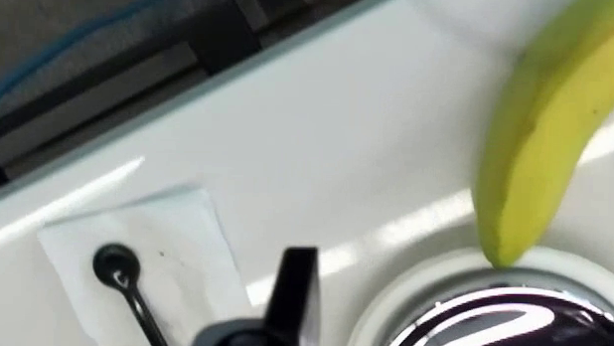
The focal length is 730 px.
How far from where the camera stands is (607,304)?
1.027 ft

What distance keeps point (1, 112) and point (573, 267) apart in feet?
1.180

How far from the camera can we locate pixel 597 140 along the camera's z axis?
302mm

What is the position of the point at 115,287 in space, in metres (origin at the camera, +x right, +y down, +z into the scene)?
(-0.088, 0.054, 0.347)

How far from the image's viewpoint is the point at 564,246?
0.321 metres

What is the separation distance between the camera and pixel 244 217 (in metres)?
0.334

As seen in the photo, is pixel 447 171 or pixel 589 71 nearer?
pixel 589 71

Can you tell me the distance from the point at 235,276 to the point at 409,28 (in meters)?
0.139

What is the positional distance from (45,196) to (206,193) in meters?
0.073

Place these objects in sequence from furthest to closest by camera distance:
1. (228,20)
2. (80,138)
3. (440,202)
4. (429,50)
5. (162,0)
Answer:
(162,0) > (80,138) > (228,20) > (440,202) > (429,50)

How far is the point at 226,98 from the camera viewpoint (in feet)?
1.030

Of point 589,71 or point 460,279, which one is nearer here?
point 589,71

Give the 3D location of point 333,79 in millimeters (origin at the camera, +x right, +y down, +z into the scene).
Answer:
(11, -39, 306)

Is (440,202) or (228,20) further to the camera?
(228,20)

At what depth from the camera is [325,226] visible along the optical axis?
33.1cm

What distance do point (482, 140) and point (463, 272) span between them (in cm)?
6.2

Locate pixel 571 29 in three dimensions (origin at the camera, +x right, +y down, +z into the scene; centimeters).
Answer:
(9.9, -5.4, 26.6)

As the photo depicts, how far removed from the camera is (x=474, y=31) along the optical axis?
0.292m

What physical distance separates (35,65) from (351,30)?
28.2cm

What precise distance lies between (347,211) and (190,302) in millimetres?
89

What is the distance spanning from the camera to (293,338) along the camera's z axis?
0.124 m

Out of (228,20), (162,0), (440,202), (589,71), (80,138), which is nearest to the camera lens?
(589,71)

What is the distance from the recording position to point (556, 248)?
1.056 feet
